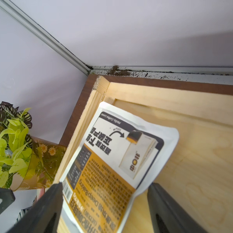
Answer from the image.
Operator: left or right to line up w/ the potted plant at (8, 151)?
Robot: Left
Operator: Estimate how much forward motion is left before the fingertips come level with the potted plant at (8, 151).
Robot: Roughly 21.7 centimeters
